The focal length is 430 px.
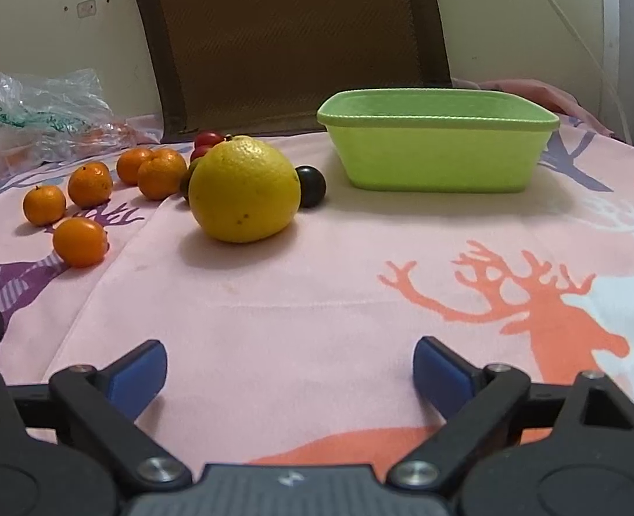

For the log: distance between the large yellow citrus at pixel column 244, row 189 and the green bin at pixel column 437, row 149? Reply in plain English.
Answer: 128 mm
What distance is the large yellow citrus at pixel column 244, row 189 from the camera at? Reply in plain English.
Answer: 222 mm or so.
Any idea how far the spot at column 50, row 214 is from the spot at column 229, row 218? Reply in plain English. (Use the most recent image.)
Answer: About 175 mm apart.
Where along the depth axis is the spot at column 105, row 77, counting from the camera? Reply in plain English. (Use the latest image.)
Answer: About 552 mm from the camera.
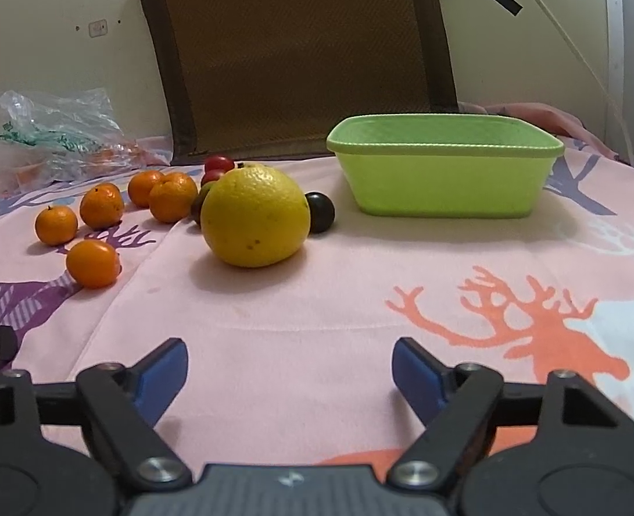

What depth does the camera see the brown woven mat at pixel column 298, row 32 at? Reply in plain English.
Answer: Looks like 502 mm.
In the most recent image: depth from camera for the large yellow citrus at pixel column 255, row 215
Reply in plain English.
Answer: Around 230 mm.
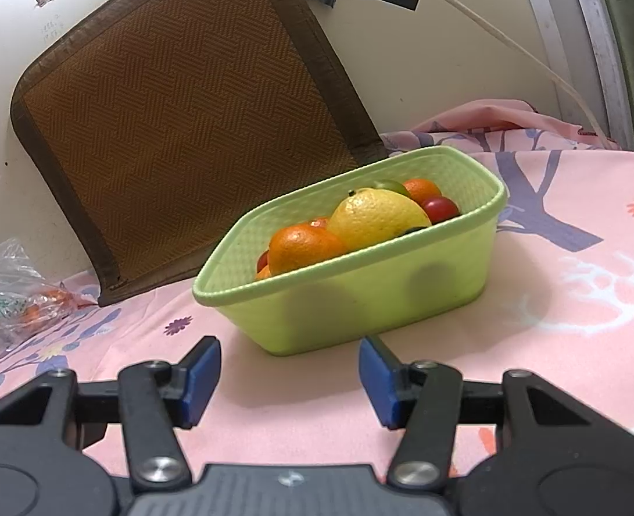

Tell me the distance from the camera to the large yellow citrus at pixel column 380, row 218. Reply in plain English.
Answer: Maybe 229 mm.
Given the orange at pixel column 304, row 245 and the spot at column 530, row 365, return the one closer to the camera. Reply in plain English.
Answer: Should be the spot at column 530, row 365.
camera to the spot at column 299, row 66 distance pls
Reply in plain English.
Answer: It's roughly 438 mm from the lens.
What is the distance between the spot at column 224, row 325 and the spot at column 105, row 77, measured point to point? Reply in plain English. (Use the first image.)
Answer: Best guess: 549 mm.
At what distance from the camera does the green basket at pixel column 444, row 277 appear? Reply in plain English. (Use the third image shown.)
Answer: It's roughly 204 mm from the lens.
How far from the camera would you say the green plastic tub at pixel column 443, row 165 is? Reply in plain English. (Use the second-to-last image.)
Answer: It's about 268 mm away.
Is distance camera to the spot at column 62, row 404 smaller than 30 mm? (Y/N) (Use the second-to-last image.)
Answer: N.
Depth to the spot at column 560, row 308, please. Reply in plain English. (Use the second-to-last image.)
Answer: 190 mm from the camera.
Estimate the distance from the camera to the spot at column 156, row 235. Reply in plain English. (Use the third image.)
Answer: I'd estimate 511 mm.
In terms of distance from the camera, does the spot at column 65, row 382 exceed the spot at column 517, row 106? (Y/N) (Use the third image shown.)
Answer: N.
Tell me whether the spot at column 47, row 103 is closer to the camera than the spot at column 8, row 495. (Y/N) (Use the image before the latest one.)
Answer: N.
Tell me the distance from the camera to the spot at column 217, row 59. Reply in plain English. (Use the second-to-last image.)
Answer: 529 mm, roughly.
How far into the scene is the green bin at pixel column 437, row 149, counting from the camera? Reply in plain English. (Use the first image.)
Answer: Depth: 265 mm.
